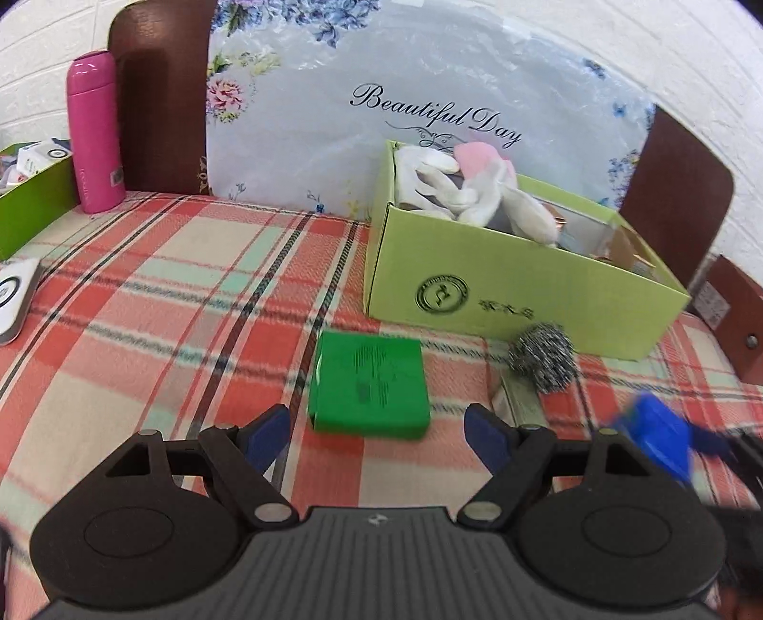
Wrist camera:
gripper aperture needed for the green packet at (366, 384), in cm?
Roughly 6.3 cm.
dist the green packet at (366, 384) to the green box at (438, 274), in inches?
Roughly 3.3 in.
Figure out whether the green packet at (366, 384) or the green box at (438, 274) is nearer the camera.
The green packet.
